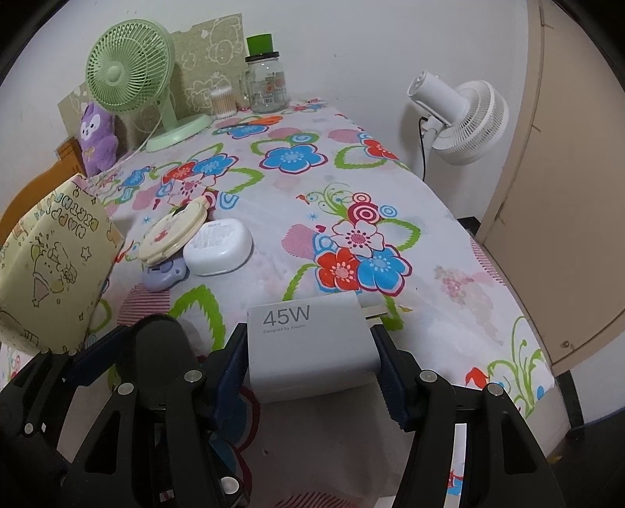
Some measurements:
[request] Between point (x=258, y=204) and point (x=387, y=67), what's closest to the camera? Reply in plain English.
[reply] Measured from the camera, the closer of point (x=258, y=204) and point (x=387, y=67) is point (x=258, y=204).
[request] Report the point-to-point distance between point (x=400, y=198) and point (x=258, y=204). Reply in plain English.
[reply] distance from point (x=400, y=198) to point (x=258, y=204) is roughly 13.2 centimetres
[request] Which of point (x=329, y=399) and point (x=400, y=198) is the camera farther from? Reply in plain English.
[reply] Out of point (x=329, y=399) and point (x=400, y=198), the one further from the camera is point (x=400, y=198).
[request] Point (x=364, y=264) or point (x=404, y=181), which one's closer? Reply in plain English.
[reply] Of point (x=404, y=181) and point (x=364, y=264), nearest the camera position is point (x=364, y=264).
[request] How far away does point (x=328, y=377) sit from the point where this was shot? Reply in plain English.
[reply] The estimated depth of point (x=328, y=377) from the camera is 8.9 centimetres.
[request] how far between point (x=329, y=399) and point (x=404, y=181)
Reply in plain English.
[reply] Going straight from point (x=329, y=399) to point (x=404, y=181) covers 21.2 centimetres.
